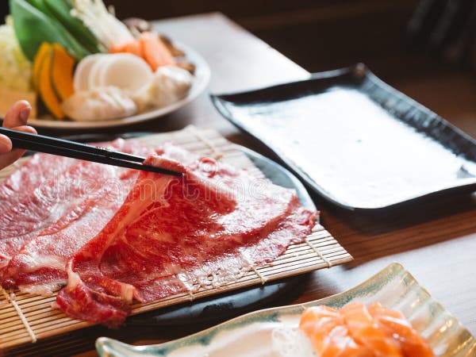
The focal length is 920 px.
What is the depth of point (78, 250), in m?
0.58
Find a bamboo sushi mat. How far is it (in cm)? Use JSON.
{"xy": [49, 323], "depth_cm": 54.5}
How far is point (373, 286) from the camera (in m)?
0.55
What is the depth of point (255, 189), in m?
0.66
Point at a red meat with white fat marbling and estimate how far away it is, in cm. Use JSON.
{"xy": [180, 236], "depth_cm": 61.1}
